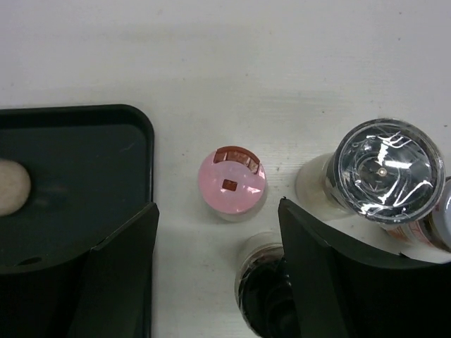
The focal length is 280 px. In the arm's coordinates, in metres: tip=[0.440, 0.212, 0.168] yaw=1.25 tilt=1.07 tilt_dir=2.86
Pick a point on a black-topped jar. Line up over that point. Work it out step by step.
Black-topped jar: at (382, 176)
Where the gripper would land: (223, 211)
Error right in the picture ≈ 0.095 m
Error up in the picture ≈ 0.017 m
Picture right, in the arm's axes = (cos(yaw), sin(yaw)) = (cos(1.25), sin(1.25)) = (0.315, 0.949)
Picture up, in the arm's axes = (-sin(yaw), cos(yaw)) = (-0.949, 0.315)
Move = error right × picture right + error up × picture up = 0.095 × (0.315, 0.949) + 0.017 × (-0.949, 0.315) = (0.014, 0.096) m
Target = tip + move = (0.440, 0.212) + (0.014, 0.096) = (0.454, 0.308) m
Distance to move = √(0.014² + 0.096²) = 0.097 m
Already lined up (within 0.02 m)? 0.097 ≥ 0.02, so no
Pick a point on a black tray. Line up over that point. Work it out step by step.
Black tray: at (87, 156)
Where the gripper would land: (223, 211)
Error right in the picture ≈ -0.162 m
Error up in the picture ≈ 0.068 m
Picture right, in the arm's axes = (cos(yaw), sin(yaw)) = (cos(1.25), sin(1.25)) = (0.315, 0.949)
Picture up, in the arm's axes = (-sin(yaw), cos(yaw)) = (-0.949, 0.315)
Move = error right × picture right + error up × picture up = -0.162 × (0.315, 0.949) + 0.068 × (-0.949, 0.315) = (-0.116, -0.132) m
Target = tip + move = (0.440, 0.212) + (-0.116, -0.132) = (0.324, 0.080) m
Distance to move = √((-0.116)² + (-0.132)²) = 0.176 m
Already lined up (within 0.02 m)? 0.176 ≥ 0.02, so no
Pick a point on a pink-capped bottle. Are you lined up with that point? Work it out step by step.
Pink-capped bottle: at (232, 176)
Where the gripper would land: (223, 211)
Error right in the picture ≈ 0.007 m
Error up in the picture ≈ 0.022 m
Picture right, in the arm's axes = (cos(yaw), sin(yaw)) = (cos(1.25), sin(1.25)) = (0.315, 0.949)
Picture up, in the arm's axes = (-sin(yaw), cos(yaw)) = (-0.949, 0.315)
Move = error right × picture right + error up × picture up = 0.007 × (0.315, 0.949) + 0.022 × (-0.949, 0.315) = (-0.019, 0.014) m
Target = tip + move = (0.440, 0.212) + (-0.019, 0.014) = (0.421, 0.226) m
Distance to move = √((-0.019)² + 0.014²) = 0.024 m
Lined up (within 0.02 m)? 0.024 ≥ 0.02, so no
